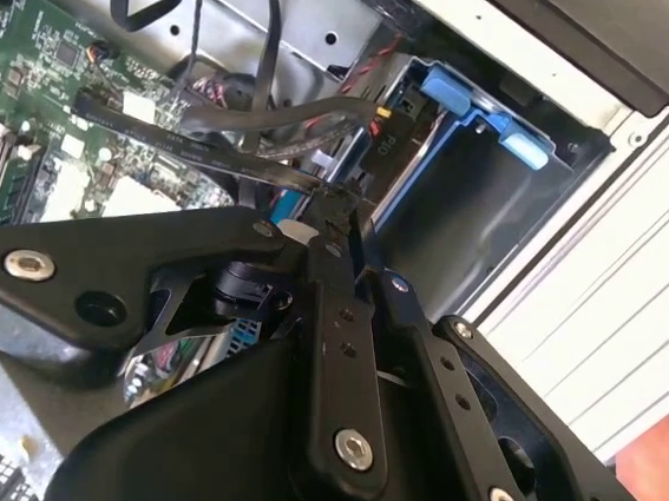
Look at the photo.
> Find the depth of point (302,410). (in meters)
0.071 m
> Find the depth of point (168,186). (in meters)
0.312 m
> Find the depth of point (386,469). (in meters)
0.066 m
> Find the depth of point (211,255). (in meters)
0.096 m
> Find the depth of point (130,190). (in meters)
0.307 m
